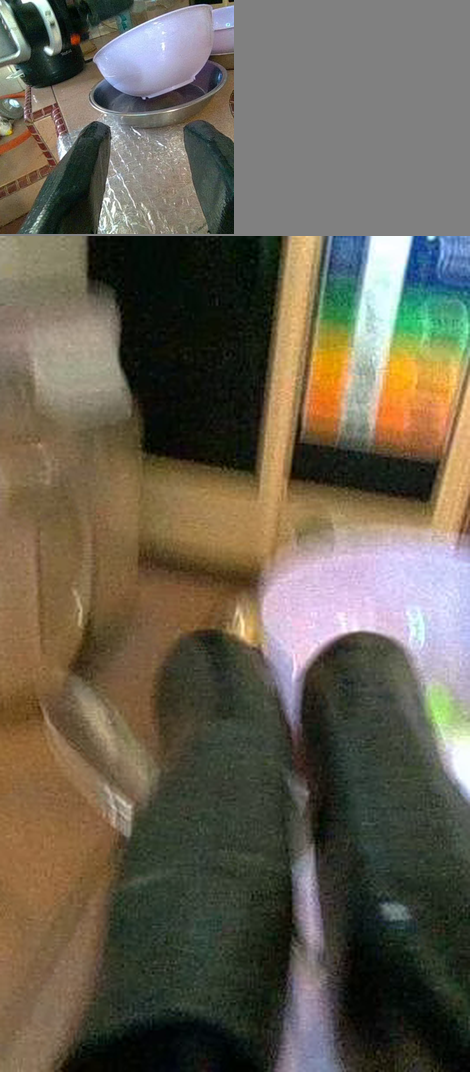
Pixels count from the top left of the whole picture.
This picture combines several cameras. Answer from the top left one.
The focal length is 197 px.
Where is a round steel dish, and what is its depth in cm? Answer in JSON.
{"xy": [161, 104], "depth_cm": 24.1}
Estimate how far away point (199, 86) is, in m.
0.25
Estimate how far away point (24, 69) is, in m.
0.41
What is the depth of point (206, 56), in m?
0.20
